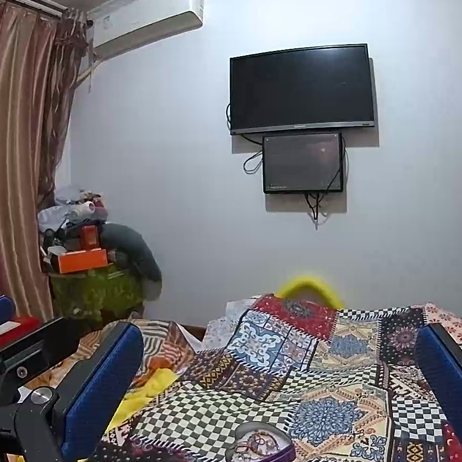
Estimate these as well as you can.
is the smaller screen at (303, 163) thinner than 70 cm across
yep

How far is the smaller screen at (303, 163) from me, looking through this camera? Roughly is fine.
I'd say 154 cm.

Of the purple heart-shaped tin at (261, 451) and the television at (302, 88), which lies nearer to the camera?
The purple heart-shaped tin is the nearer one.

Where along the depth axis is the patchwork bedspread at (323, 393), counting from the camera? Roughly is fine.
Estimated at 57 cm.

